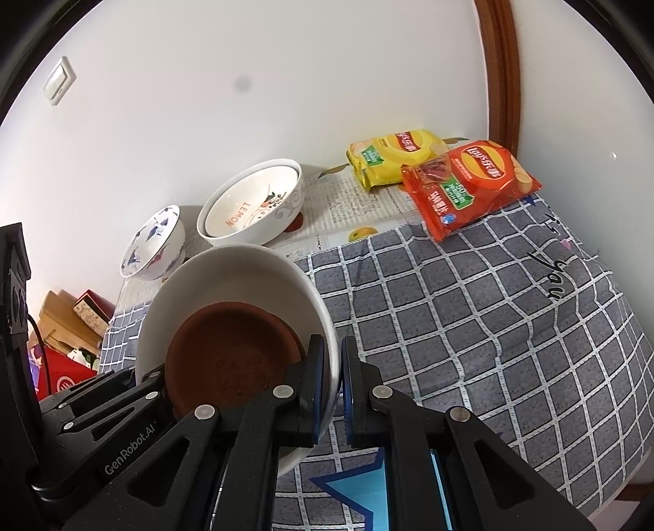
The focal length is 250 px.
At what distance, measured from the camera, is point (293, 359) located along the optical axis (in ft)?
0.361

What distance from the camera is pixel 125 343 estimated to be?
35.7 centimetres

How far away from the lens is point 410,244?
0.298m

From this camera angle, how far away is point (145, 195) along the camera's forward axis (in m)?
0.420

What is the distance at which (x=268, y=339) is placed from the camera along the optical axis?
116 mm

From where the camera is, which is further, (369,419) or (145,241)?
(145,241)

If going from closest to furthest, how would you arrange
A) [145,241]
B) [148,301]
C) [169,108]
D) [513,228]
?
[513,228] → [169,108] → [148,301] → [145,241]

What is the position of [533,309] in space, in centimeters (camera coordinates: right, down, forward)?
(20.4, 3.1, 19.4)

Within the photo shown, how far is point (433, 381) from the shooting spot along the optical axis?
195mm

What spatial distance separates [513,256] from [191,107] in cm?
55.4

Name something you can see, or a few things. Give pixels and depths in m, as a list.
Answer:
- red crisp packet (470, 188): 0.264 m
- grey checked tablecloth (470, 306): 0.237 m

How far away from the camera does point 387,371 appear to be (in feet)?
0.748

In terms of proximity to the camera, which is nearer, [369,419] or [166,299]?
[369,419]

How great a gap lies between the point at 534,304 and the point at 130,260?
0.679m

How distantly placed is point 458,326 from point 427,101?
42.7cm

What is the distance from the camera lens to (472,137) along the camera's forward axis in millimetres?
441

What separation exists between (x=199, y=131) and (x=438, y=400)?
540 mm

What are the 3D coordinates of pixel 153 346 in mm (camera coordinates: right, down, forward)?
(-108, 42, 119)
